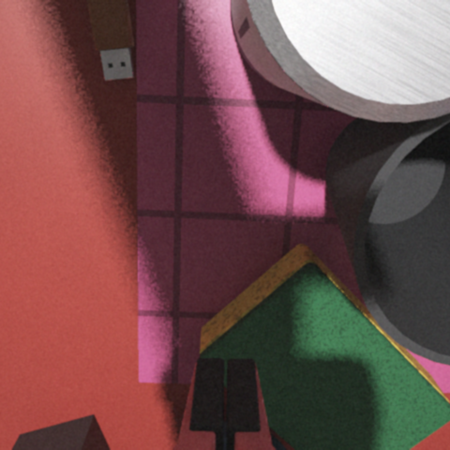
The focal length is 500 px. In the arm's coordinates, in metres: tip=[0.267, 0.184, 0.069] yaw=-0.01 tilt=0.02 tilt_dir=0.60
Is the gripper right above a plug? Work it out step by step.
Plug: at (112, 37)
Where the gripper would land: (223, 249)
Offset right in the image ≈ -0.045 m
Offset up in the image ≈ 0.095 m
Image right, in the arm's axes = (cos(yaw), sin(yaw)) = (cos(-0.01), sin(-0.01)) = (1.000, -0.010)
Image up, in the arm's axes = (-sin(yaw), cos(yaw)) = (0.010, 1.000)
Move = offset right × image right + offset up × image up = -0.045 × (1.000, -0.010) + 0.095 × (0.010, 1.000) = (-0.044, 0.095) m
New position = tip + move = (0.267, 0.184) + (-0.044, 0.095) = (0.223, 0.279) m
Length of the move = √((-0.044)² + 0.095²) = 0.105 m
Lined up (within 0.02 m)? 0.105 ≥ 0.02, so no
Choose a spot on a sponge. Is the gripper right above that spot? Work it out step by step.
Sponge: at (325, 362)
Where the gripper would land: (223, 249)
Offset right in the image ≈ 0.046 m
Offset up in the image ≈ -0.041 m
Image right, in the arm's axes = (cos(yaw), sin(yaw)) = (cos(-0.01), sin(-0.01)) = (1.000, -0.010)
Image up, in the arm's axes = (-sin(yaw), cos(yaw)) = (0.010, 1.000)
Move = offset right × image right + offset up × image up = 0.046 × (1.000, -0.010) + (-0.041) × (0.010, 1.000) = (0.046, -0.041) m
New position = tip + move = (0.267, 0.184) + (0.046, -0.041) = (0.313, 0.143) m
Length of the move = √(0.046² + (-0.041)²) = 0.062 m
Lined up (within 0.02 m)? 0.062 ≥ 0.02, so no
